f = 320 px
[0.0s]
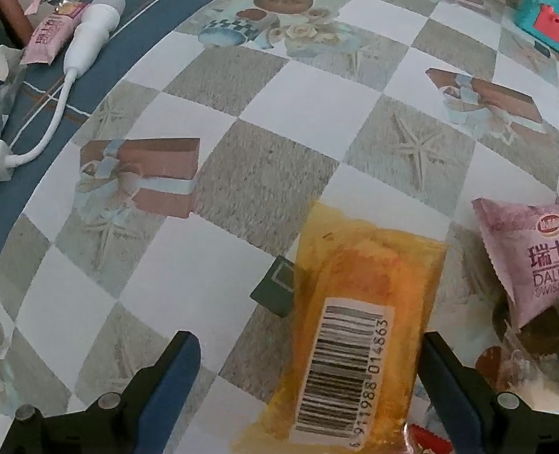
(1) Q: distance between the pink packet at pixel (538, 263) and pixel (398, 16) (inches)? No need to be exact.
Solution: 9 inches
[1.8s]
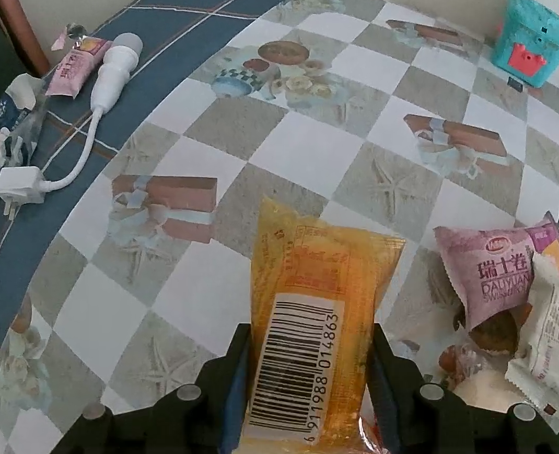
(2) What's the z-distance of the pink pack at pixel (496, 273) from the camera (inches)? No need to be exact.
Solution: 6 inches
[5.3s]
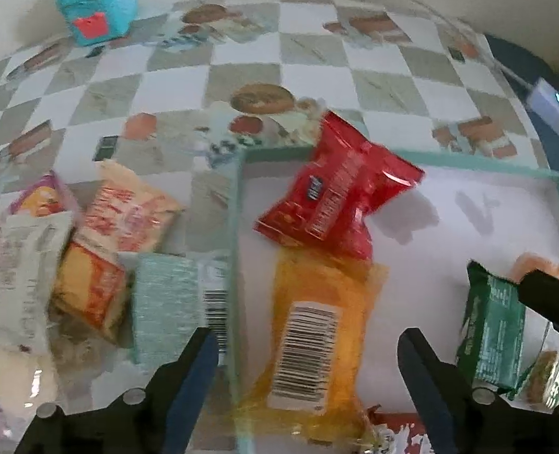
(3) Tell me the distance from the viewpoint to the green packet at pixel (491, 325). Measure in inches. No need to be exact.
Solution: 6 inches
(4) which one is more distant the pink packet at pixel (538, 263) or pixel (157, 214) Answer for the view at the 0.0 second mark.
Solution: Pixel (157, 214)
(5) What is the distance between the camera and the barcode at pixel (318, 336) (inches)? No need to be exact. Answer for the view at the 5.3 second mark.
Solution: 5 inches
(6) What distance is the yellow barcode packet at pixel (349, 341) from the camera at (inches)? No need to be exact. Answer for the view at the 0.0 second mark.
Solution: 4 inches
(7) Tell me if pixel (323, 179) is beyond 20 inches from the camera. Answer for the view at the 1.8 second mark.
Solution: No
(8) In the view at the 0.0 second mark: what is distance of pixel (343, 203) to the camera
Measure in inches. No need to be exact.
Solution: 6 inches
